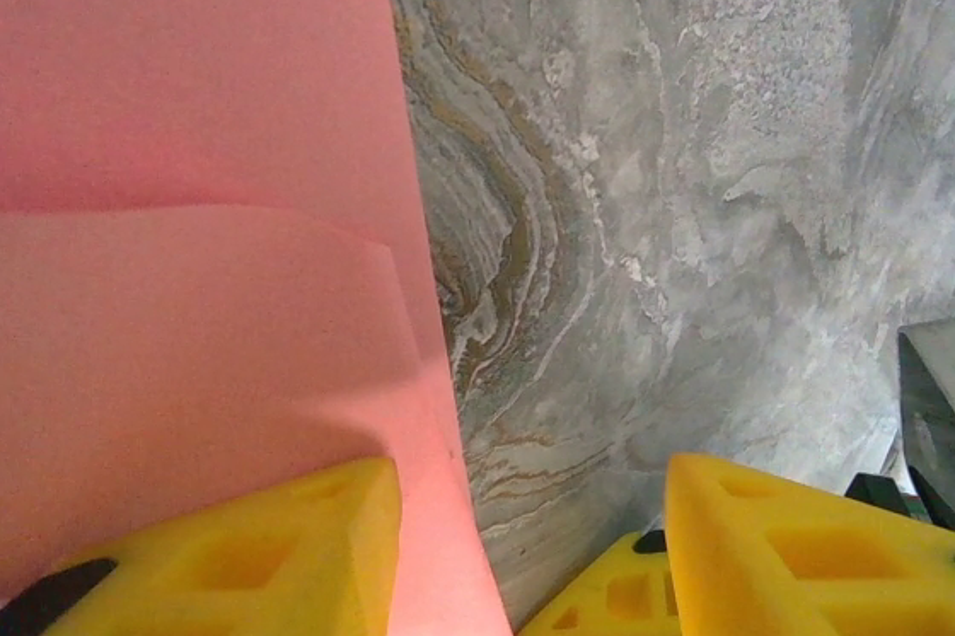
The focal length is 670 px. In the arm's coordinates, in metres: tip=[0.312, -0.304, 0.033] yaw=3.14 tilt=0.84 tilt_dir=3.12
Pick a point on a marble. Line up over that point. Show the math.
Marble: pixel (729, 74)
Going straight down, the gripper lands at: (454, 440)
Error right in the picture ≈ 0.075 m
Error up in the picture ≈ 0.043 m
Picture right, in the arm's axes = (cos(yaw), sin(yaw)) = (cos(3.14), sin(3.14)) = (-1.000, 0.002)
Picture up, in the arm's axes = (-sin(yaw), cos(yaw)) = (-0.002, -1.000)
Move = error right × picture right + error up × picture up = 0.075 × (-1.000, 0.002) + 0.043 × (-0.002, -1.000) = (-0.075, -0.043) m
Target = tip + move = (0.312, -0.304) + (-0.075, -0.043) = (0.237, -0.347) m
Distance to move = √((-0.075)² + (-0.043)²) = 0.086 m
Lined up already (within 0.02 m)? 0.086 ≥ 0.02, so no
